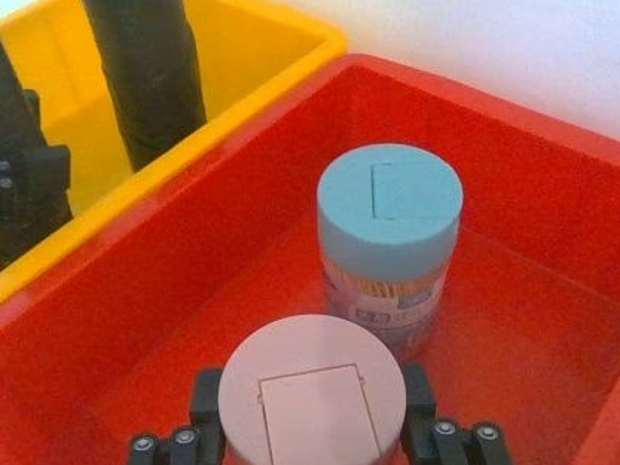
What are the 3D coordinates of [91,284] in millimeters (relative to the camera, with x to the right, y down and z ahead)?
(-80, 19, 209)

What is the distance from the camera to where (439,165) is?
0.205 metres

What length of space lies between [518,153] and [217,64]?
18.8 cm

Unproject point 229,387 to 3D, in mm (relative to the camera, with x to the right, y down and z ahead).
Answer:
(-22, 42, 155)

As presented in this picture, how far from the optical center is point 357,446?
145 mm

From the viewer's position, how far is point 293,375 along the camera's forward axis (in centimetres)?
15.7

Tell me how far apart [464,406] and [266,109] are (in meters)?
0.151

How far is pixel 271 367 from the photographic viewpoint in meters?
0.159

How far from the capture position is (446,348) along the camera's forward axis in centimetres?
24.8

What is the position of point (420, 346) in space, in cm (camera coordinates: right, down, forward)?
(4.6, 4.8, 24.3)

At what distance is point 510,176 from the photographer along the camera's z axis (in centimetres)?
26.0

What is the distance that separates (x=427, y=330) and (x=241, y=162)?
0.340 feet

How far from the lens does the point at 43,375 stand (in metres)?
0.208

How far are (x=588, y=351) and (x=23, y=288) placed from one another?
0.224 m

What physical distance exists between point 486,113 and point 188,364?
6.55 inches

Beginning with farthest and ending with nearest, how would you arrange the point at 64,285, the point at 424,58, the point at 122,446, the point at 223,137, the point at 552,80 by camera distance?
the point at 424,58 > the point at 552,80 > the point at 223,137 > the point at 122,446 > the point at 64,285

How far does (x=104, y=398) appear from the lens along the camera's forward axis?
0.239 metres

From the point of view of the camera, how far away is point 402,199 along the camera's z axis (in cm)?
19.6

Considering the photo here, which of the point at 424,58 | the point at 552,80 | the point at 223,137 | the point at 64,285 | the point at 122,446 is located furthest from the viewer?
the point at 424,58

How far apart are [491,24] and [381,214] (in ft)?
0.454

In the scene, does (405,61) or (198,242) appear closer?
(198,242)

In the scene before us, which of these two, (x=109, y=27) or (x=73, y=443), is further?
(x=109, y=27)

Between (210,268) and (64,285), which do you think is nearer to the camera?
(64,285)
